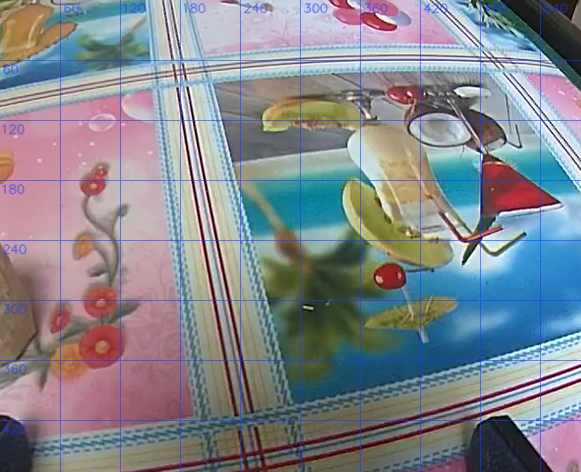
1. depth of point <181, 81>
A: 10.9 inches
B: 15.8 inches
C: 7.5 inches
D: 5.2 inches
C
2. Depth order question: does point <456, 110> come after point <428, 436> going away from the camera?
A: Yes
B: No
A
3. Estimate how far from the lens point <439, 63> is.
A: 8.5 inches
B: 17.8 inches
A
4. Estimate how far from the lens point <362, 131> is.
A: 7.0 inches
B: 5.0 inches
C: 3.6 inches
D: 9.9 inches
A
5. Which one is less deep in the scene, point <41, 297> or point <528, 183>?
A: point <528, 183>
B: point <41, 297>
B
